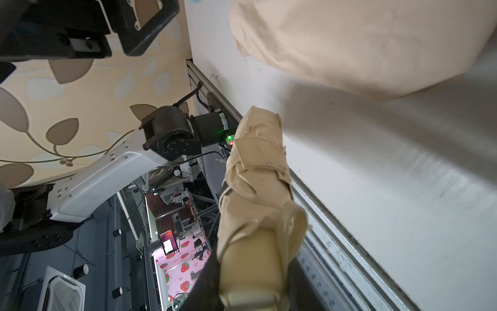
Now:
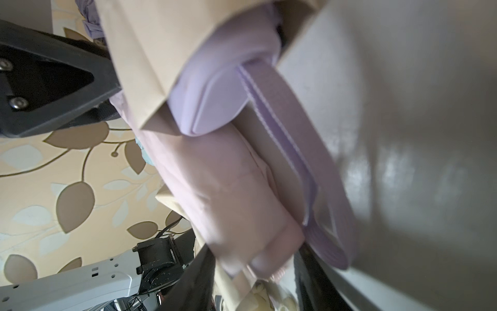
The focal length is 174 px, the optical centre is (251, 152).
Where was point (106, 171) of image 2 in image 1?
hidden
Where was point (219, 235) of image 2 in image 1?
moved
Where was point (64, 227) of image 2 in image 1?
[57, 77]
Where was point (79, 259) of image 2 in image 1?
[76, 120]
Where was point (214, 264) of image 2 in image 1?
moved
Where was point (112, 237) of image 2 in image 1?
[113, 109]
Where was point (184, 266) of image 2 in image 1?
[203, 143]
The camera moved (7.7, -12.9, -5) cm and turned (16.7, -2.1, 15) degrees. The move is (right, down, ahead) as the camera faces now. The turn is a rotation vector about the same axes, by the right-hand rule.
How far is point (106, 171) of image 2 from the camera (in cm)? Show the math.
Match in image 1: hidden, so can't triangulate
Estimated depth ≈ 56.0 cm
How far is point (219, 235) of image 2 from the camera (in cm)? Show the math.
Match in image 1: it moved, so can't triangulate
Estimated depth ≈ 7.5 cm
